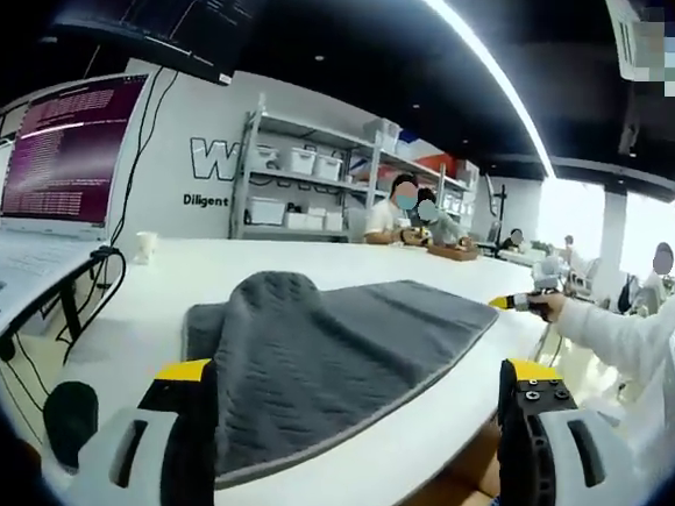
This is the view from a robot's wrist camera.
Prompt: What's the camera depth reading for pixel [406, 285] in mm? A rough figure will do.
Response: ~702 mm

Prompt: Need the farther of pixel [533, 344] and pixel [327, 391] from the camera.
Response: Pixel [533, 344]

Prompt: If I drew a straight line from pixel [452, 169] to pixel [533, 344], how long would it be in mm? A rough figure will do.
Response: ~5672 mm

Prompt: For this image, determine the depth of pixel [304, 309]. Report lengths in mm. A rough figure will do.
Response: ~414 mm

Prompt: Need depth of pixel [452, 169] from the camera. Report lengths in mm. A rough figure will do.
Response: ~5083 mm

